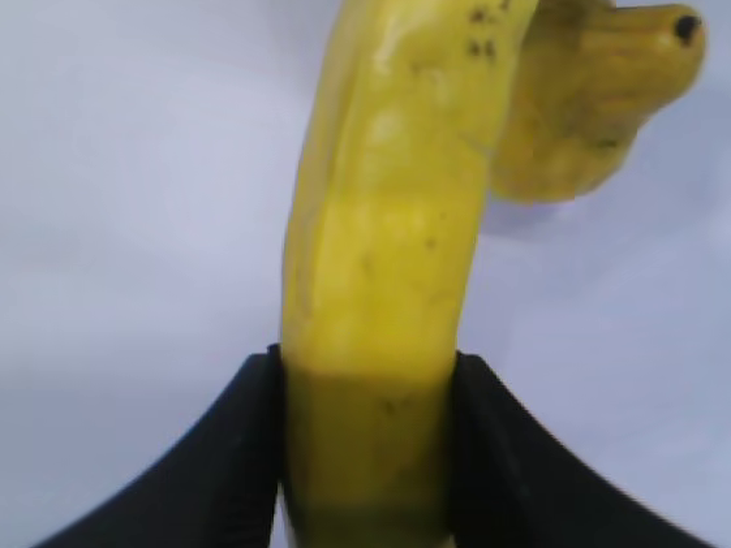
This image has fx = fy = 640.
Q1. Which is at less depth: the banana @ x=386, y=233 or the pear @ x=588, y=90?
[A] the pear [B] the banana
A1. B

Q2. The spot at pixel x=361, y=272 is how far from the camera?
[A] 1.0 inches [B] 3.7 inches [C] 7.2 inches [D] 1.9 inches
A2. B

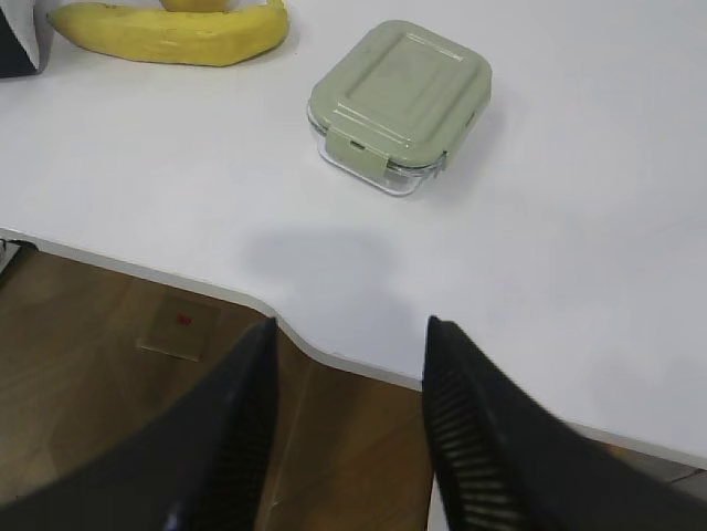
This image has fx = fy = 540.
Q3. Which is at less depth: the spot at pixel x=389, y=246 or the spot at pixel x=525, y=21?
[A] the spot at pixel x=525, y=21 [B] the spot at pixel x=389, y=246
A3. B

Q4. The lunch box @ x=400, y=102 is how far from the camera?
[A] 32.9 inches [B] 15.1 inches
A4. B

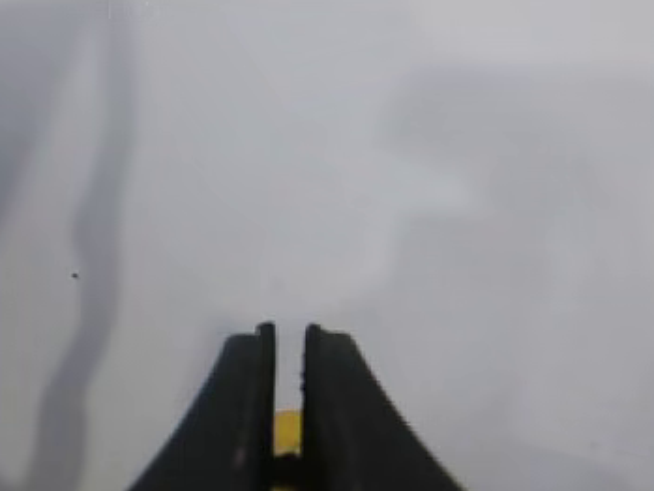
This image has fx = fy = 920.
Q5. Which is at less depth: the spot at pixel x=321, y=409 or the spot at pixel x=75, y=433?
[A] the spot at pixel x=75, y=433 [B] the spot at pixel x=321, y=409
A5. B

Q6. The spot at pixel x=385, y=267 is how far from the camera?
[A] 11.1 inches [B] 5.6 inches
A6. A

